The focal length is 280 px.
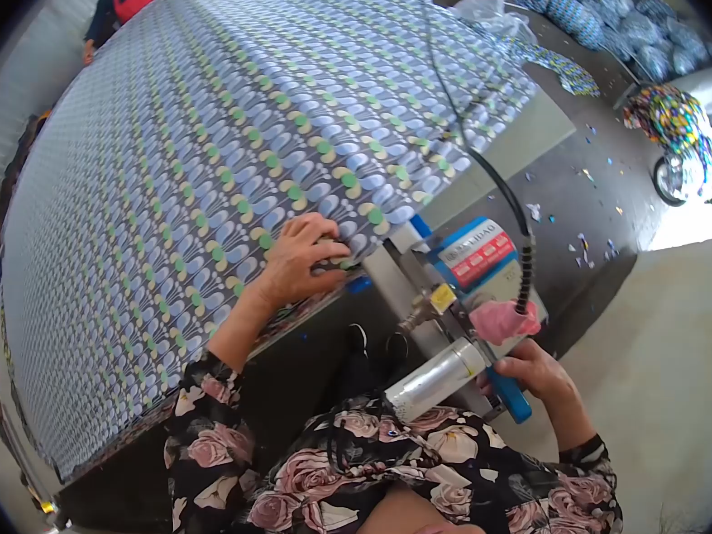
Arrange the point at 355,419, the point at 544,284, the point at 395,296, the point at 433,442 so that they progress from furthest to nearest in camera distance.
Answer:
the point at 544,284 → the point at 395,296 → the point at 355,419 → the point at 433,442

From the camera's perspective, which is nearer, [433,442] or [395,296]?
[433,442]

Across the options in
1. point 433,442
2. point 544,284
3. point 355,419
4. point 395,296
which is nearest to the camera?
point 433,442

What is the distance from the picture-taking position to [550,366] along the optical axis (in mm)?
266

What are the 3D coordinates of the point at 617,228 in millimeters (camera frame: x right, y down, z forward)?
(1581, -259, 1111)

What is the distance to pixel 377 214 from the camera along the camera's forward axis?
0.387 metres

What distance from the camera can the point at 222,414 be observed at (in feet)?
0.925

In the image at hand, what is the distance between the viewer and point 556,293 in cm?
113.0

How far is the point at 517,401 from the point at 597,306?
4.259 ft

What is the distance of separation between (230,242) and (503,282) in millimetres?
383

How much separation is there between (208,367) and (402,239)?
0.311 metres

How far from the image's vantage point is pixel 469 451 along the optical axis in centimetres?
21.1

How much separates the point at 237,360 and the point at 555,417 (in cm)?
43.0

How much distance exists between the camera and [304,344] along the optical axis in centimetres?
127.4

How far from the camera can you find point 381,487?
0.170 meters

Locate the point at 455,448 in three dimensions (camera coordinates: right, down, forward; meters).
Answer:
(0.098, 0.179, 0.219)

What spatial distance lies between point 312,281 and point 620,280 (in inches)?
66.12

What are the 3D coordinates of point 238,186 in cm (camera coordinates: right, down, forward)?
(-19.3, -13.3, 41.4)

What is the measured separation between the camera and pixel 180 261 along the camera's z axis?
41.1cm

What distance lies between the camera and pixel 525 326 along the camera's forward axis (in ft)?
0.592

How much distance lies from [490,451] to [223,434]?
28.8cm

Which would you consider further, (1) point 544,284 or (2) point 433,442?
(1) point 544,284
